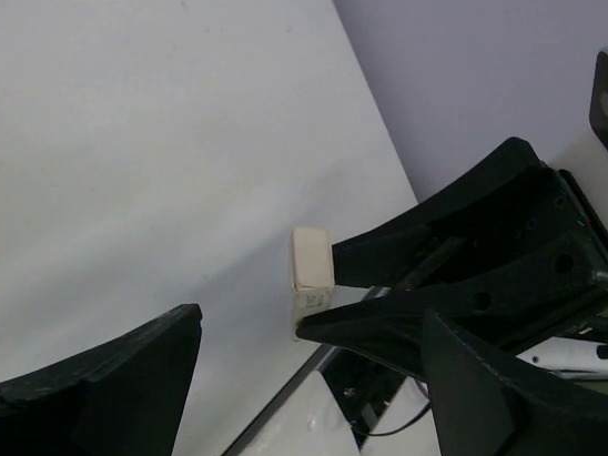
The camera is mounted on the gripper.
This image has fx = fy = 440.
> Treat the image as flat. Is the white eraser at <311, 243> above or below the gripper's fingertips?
In the image, the white eraser at <311, 243> is above the gripper's fingertips.
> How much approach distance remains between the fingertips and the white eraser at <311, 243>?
It's 4.6 cm.
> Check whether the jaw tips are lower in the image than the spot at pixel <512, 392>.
No.
